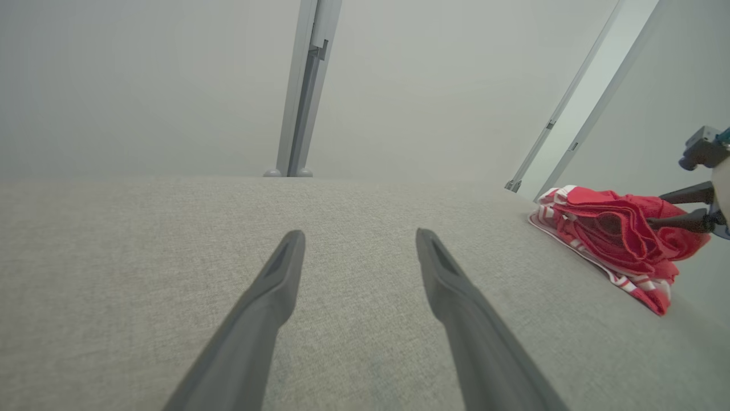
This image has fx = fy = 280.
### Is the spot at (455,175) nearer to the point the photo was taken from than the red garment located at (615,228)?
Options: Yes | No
No

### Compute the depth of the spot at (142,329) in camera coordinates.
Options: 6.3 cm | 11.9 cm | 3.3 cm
11.9 cm

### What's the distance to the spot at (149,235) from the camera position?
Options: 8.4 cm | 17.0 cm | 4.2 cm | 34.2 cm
17.0 cm

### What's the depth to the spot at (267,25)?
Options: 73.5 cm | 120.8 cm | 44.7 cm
44.7 cm

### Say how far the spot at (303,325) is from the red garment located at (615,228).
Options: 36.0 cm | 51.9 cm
36.0 cm

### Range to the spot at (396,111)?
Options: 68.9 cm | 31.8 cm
68.9 cm

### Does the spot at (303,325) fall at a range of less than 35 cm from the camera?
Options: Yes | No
Yes

